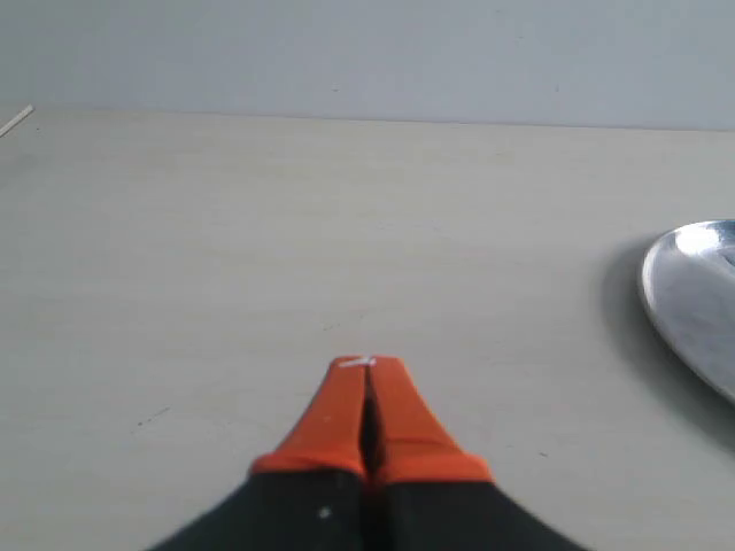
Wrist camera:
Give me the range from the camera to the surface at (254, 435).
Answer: 30.8 centimeters
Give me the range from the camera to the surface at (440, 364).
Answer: 35.4 centimeters
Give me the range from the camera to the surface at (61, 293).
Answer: 39.6 centimeters
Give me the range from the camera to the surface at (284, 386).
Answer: 33.6 centimeters
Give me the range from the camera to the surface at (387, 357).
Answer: 35.8 centimeters
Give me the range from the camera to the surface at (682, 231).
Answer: 46.0 centimeters
